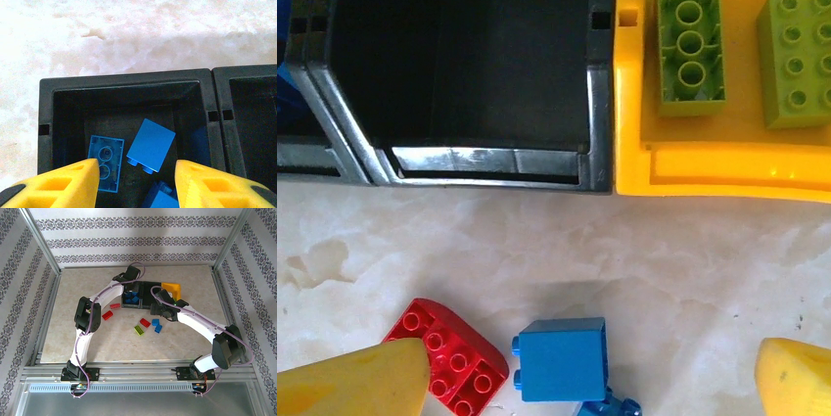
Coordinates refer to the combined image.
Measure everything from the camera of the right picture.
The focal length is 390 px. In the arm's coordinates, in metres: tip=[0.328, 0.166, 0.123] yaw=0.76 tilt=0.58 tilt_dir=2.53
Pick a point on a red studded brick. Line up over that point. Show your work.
Red studded brick: pixel (459, 360)
Spot straight below the gripper: (619, 302)
Offset right in the image ≈ -0.079 m
Offset up in the image ≈ -0.027 m
Image right, in the arm's axes = (cos(yaw), sin(yaw)) = (cos(0.76), sin(0.76)) = (0.725, 0.689)
Image up, in the arm's axes = (-sin(yaw), cos(yaw)) = (-0.689, 0.725)
Move = offset right × image right + offset up × image up = -0.079 × (0.725, 0.689) + (-0.027) × (-0.689, 0.725) = (-0.039, -0.074) m
New position = tip + move = (0.328, 0.166) + (-0.039, -0.074) = (0.289, 0.092) m
Length of the move = √((-0.039)² + (-0.074)²) = 0.084 m
Already lined up (within 0.02 m)? 0.084 ≥ 0.02, so no
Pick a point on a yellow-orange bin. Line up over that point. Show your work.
Yellow-orange bin: pixel (748, 165)
Spot straight below the gripper: (619, 302)
Offset right in the image ≈ 0.059 m
Offset up in the image ≈ 0.064 m
Image right, in the arm's axes = (cos(yaw), sin(yaw)) = (cos(0.76), sin(0.76)) = (0.725, 0.689)
Image up, in the arm's axes = (-sin(yaw), cos(yaw)) = (-0.689, 0.725)
Move = offset right × image right + offset up × image up = 0.059 × (0.725, 0.689) + 0.064 × (-0.689, 0.725) = (-0.001, 0.087) m
New position = tip + move = (0.328, 0.166) + (-0.001, 0.087) = (0.327, 0.253) m
Length of the move = √((-0.001)² + 0.087²) = 0.087 m
Already lined up (within 0.02 m)? 0.087 ≥ 0.02, so no
